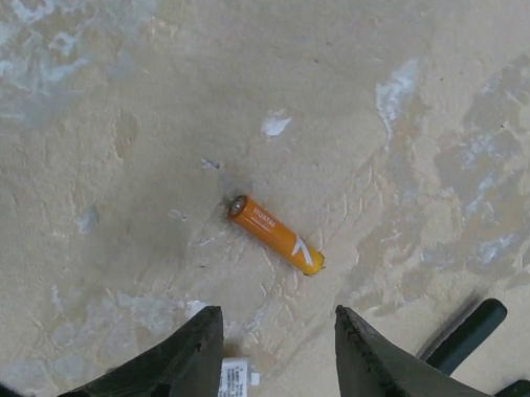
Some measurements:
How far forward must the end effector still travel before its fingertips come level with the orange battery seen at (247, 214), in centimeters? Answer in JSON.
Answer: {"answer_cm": 3.1}
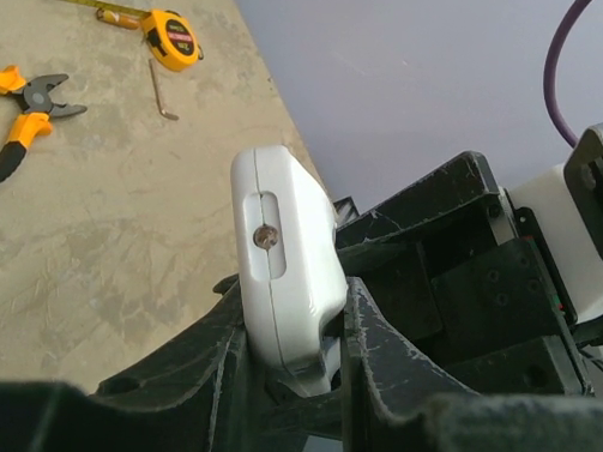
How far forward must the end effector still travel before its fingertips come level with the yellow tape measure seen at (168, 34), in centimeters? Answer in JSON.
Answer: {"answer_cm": 38.2}
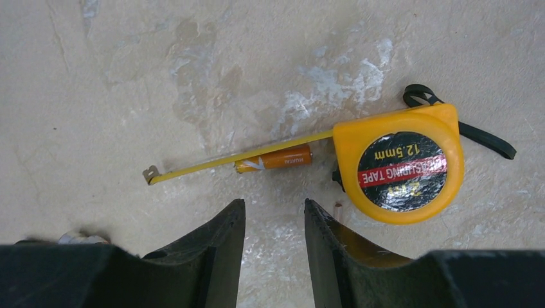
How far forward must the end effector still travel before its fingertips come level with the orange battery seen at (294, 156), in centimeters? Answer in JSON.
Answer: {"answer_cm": 2.2}
